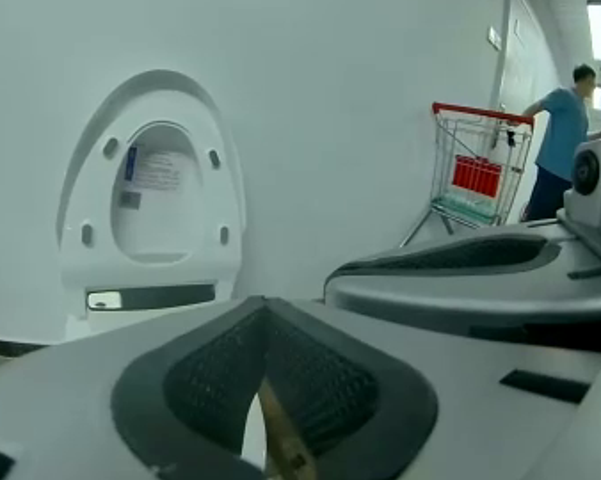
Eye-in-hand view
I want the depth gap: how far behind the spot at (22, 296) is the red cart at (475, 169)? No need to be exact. 60 centimeters behind.
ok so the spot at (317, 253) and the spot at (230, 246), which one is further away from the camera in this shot My answer is the spot at (317, 253).
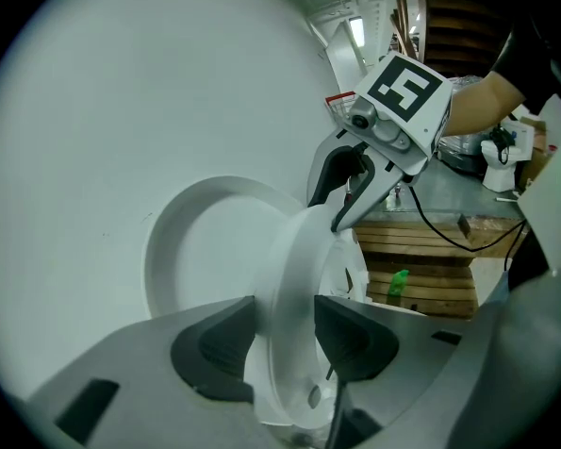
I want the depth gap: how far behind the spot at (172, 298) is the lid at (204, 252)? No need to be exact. 5 centimeters behind.
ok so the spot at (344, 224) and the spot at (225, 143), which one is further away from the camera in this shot My answer is the spot at (225, 143).
